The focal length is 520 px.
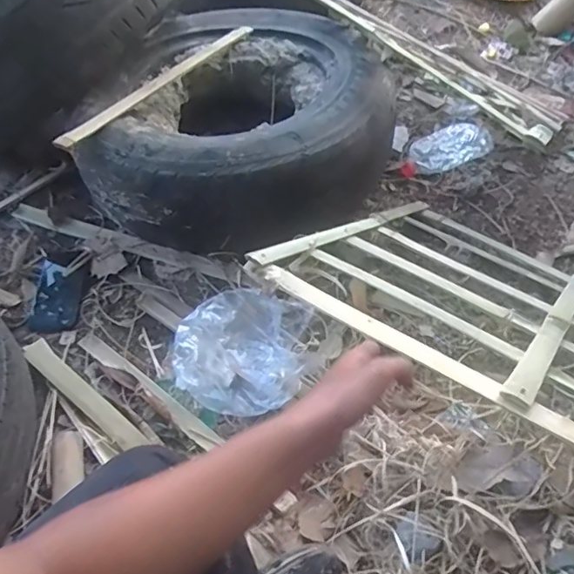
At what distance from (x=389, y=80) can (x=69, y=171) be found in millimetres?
634

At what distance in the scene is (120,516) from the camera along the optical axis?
1.138 feet

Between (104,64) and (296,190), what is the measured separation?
0.40 meters

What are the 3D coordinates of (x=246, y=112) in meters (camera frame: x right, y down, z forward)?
(-0.081, -0.356, 1.077)

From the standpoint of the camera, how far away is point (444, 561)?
23.42 inches

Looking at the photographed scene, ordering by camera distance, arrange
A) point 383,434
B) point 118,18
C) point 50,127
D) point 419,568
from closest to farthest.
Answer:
point 419,568, point 383,434, point 118,18, point 50,127

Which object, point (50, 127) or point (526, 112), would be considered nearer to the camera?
point (526, 112)

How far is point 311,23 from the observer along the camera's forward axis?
104.1cm

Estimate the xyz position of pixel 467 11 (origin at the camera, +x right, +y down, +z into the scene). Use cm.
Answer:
(49.4, -75.0, 143.2)

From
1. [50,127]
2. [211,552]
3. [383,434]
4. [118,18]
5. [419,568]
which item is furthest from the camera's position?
[50,127]

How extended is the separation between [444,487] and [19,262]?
77.2 centimetres

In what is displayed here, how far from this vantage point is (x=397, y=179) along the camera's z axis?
991 mm

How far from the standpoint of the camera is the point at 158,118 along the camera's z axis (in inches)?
36.57

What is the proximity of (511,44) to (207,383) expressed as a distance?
1209mm

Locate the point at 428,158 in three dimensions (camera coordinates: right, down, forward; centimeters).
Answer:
(27.9, -25.1, 102.1)

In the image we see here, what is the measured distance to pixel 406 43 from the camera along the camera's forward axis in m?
0.91

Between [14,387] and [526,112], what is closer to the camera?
[14,387]

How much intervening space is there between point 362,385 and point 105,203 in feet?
2.04

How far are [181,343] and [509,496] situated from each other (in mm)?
454

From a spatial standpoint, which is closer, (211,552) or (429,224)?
(211,552)

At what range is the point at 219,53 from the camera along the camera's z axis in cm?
102.1

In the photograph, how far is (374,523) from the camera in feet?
2.00

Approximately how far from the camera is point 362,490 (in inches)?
25.09
